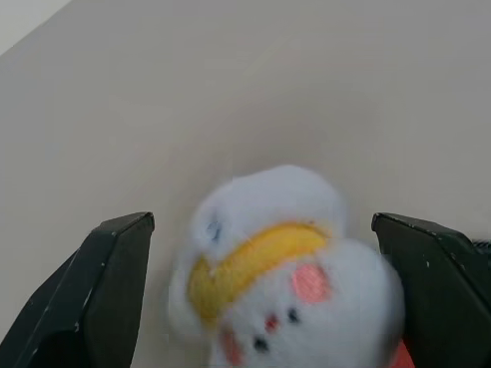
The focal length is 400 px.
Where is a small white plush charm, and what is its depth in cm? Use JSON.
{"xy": [277, 270], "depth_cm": 8.6}
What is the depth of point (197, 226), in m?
0.10
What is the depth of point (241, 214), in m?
0.10
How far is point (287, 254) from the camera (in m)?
0.09
